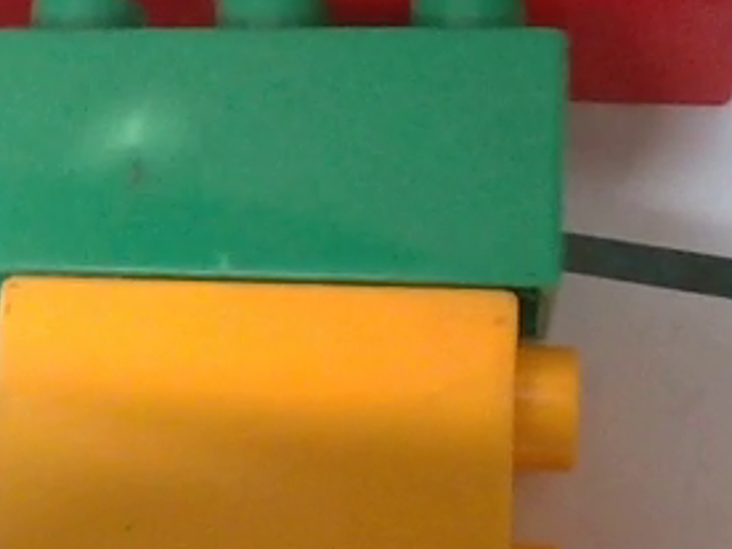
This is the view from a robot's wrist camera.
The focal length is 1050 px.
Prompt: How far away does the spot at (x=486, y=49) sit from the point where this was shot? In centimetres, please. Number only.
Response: 7.6

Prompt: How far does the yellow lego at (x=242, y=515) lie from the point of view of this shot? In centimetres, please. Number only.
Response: 7.3

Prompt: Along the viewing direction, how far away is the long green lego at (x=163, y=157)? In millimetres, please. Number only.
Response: 78

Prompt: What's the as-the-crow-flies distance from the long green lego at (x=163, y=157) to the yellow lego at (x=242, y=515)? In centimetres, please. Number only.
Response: 2.7

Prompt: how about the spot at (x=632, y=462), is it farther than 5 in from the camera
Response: No

